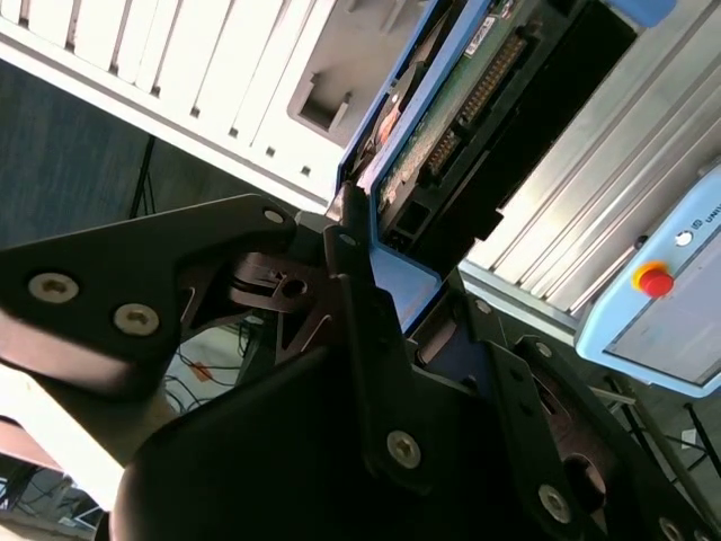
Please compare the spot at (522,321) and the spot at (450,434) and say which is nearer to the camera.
The closer one is the spot at (450,434).
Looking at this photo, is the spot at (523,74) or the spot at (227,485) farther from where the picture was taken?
I'd go with the spot at (523,74).
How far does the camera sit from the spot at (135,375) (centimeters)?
It's about 6.5 cm away.
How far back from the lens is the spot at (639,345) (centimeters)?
I'd estimate 52.2 cm.
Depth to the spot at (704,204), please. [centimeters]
Depth: 42.5 cm.
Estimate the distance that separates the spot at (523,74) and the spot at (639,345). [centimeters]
About 52.1 cm, straight-line.
